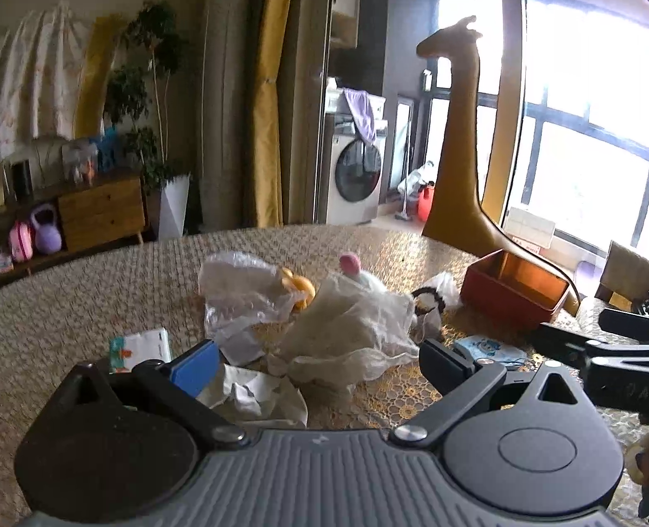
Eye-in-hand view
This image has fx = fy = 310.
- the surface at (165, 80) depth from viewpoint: 1.4 metres
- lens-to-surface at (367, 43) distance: 2.0 metres
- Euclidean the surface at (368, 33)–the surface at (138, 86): 1.8 metres
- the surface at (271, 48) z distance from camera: 1.4 metres
